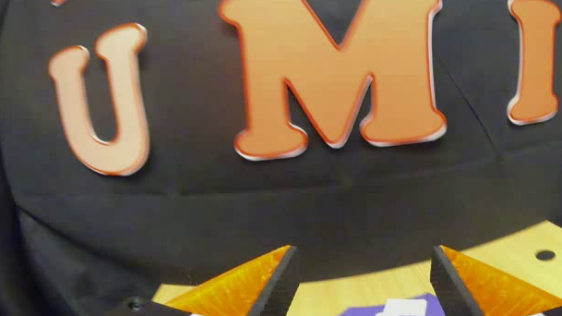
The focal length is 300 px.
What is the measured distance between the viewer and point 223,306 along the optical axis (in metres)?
0.102

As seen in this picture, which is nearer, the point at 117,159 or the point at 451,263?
the point at 451,263

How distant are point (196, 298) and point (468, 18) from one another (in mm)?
635

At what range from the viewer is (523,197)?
590mm

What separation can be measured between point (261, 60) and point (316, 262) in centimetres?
53.8

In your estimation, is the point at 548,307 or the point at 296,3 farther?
the point at 296,3

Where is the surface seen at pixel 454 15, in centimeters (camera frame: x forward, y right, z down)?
(43.3, 31.9, -31.6)

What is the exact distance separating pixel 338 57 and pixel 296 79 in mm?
85

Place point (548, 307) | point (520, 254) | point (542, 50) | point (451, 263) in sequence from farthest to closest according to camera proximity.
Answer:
1. point (520, 254)
2. point (542, 50)
3. point (451, 263)
4. point (548, 307)

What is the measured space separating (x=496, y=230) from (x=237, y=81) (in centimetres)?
78.3

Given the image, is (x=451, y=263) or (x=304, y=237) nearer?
(x=451, y=263)

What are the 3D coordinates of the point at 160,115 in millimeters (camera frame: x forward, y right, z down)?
(566, -253, -88)

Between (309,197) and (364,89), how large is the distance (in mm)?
273

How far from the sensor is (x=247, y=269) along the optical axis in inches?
5.26

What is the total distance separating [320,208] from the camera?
621mm

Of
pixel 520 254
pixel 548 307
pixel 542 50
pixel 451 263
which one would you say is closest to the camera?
pixel 548 307

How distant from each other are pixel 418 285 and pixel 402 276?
2.29 inches

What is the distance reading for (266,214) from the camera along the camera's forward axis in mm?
635

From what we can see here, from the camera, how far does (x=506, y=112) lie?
1.640ft

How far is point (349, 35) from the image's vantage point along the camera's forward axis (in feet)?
1.524

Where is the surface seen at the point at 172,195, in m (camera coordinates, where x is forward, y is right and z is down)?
(0.636, -0.251, 0.097)

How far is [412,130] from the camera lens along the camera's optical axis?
0.517 meters

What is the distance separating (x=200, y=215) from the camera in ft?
2.135
